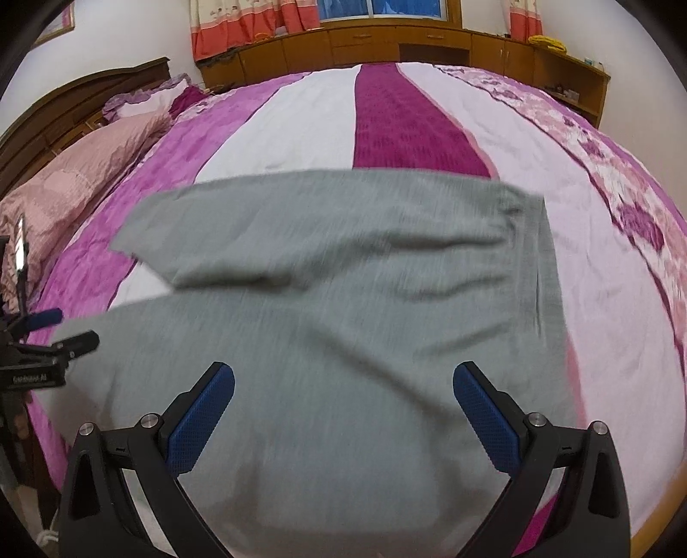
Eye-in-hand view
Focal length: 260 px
From this vantage point, how far off is the surface at [278, 151] (meters)? Tell me briefly.
0.378 metres or so.

What's the distance to the surface at [469, 207] from the camera position (meters)? Tell me briefly.
0.234 metres, roughly.

what is distance of the surface at [309, 244] to the camera
Report lengths in meters. Answer in a sentence.
It's 0.207 metres away.

Please tell me the depth of the surface at [531, 282] as seen from the camera. Report lengths in meters. Tell me briefly.
Looks like 0.173 metres.

Judge whether the surface at [156, 295] lies more than 0.4 metres away from the camera.
No

